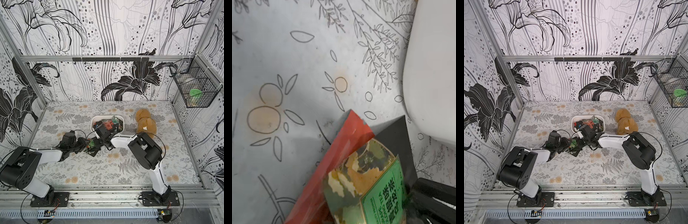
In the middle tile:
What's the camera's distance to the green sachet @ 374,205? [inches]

It's 3.9 inches away.

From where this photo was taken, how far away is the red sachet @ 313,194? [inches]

Around 3.8 inches.

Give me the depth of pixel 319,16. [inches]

About 4.0 inches.

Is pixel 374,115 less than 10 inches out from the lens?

yes

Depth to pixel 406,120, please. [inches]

Looks like 6.0 inches.

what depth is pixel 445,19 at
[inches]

It's roughly 4.6 inches from the lens.

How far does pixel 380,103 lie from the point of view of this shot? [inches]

5.2 inches.

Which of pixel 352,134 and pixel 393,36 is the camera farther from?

It's pixel 393,36.

